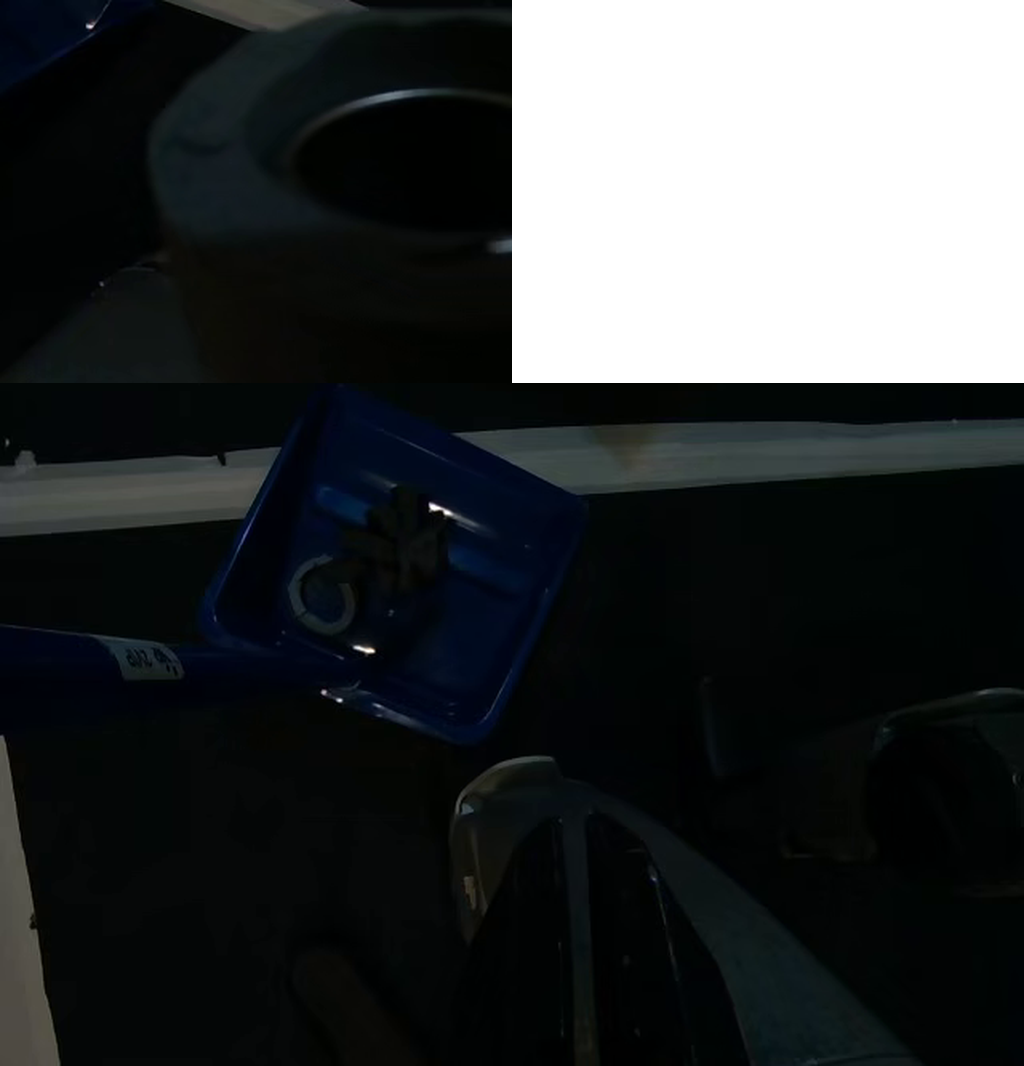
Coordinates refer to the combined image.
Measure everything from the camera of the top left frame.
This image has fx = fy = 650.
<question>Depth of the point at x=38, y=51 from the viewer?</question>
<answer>Approximately 48.5 centimeters.</answer>
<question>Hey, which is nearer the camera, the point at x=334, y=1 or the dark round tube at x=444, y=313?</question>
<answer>Should be the dark round tube at x=444, y=313.</answer>
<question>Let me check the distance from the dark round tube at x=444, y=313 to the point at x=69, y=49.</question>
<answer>About 42.4 centimeters.</answer>
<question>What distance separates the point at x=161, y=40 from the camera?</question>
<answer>Approximately 48.0 centimeters.</answer>
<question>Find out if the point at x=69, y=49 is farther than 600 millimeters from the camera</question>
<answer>No.</answer>
